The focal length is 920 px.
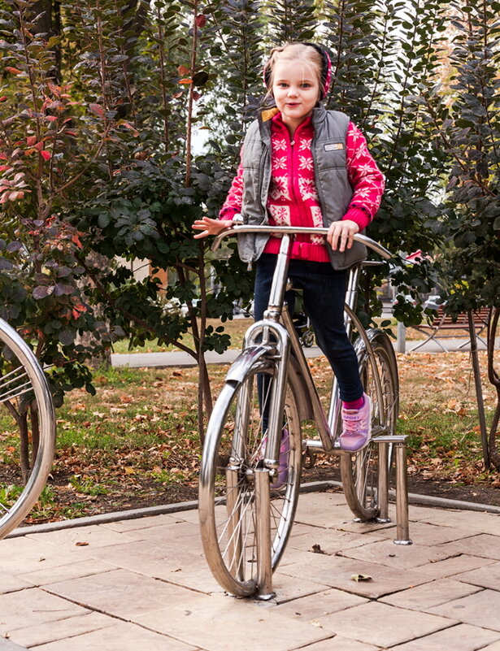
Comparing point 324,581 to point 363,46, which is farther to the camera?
point 363,46

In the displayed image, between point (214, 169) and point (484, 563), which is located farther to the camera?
point (214, 169)

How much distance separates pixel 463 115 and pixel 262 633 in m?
3.13

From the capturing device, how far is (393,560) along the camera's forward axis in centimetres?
369

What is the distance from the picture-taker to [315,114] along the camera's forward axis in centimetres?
345

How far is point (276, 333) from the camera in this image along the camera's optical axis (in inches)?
128

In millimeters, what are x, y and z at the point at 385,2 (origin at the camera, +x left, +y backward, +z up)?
(-760, -5172, 1807)

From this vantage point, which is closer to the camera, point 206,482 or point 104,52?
point 206,482

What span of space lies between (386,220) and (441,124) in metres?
0.59

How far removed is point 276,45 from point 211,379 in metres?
5.70

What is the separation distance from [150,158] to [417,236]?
1.69 m

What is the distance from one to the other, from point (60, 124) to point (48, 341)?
3.55 feet

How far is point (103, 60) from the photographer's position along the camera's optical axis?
4828 millimetres

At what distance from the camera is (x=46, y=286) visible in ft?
13.9

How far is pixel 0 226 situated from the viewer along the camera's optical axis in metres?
4.68

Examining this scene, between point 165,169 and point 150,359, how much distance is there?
8481 millimetres

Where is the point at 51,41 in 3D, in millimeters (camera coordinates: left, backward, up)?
(985, -4586, 1413)

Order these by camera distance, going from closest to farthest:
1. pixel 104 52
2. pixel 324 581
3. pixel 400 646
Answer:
pixel 400 646 → pixel 324 581 → pixel 104 52

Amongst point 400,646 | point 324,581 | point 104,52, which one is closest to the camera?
point 400,646

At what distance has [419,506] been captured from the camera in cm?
476

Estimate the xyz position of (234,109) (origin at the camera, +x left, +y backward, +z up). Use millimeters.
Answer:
(85, -5062, 1185)

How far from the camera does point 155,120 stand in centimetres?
545

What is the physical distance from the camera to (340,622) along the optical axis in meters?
2.93
